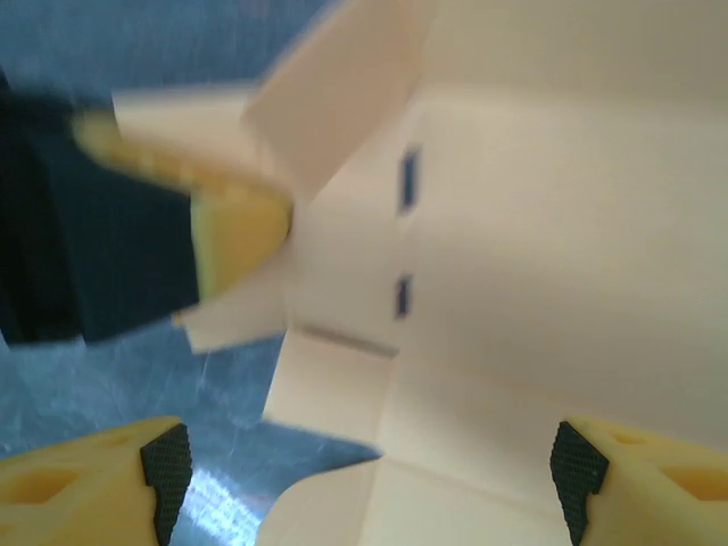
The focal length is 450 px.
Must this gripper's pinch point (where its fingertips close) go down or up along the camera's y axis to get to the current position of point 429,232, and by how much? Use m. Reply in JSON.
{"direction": "up", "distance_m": 0.047}

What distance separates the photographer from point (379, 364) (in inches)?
6.90

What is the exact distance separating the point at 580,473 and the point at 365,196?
97 millimetres

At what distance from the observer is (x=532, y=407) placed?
0.16 meters

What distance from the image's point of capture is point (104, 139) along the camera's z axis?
0.12m

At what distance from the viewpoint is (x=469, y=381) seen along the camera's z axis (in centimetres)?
16.6

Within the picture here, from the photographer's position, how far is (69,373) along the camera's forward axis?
0.22 meters

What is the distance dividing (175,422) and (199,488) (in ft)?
0.40

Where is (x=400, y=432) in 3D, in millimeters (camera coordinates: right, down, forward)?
(12, 62, 169)

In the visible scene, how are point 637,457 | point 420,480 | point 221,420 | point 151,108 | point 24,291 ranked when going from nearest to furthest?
point 637,457, point 24,291, point 151,108, point 420,480, point 221,420

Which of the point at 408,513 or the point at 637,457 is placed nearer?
the point at 637,457

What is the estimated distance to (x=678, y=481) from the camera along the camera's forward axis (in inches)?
2.73

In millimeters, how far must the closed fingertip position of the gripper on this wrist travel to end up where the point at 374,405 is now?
81

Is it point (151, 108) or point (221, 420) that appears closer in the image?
point (151, 108)

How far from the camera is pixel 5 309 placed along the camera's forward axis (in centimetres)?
11.9

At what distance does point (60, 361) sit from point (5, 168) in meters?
0.15

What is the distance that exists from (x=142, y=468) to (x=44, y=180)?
0.246 feet

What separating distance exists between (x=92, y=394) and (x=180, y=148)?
142 mm

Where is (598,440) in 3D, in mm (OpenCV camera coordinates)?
(40, 30, 77)

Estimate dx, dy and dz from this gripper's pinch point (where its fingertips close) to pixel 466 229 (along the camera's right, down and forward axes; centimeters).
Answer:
(3.1, -4.8, 4.7)

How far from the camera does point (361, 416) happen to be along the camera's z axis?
17.3 centimetres

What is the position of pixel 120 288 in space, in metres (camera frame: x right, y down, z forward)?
(-0.069, 0.005, 0.122)

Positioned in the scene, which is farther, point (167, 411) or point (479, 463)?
point (167, 411)

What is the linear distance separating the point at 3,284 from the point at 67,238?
0.02 meters

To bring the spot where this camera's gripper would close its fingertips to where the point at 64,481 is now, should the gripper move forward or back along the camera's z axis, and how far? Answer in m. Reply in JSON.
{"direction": "back", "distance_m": 0.024}

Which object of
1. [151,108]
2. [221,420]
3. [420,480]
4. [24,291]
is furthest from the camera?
[221,420]

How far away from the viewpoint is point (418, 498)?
16.4 centimetres
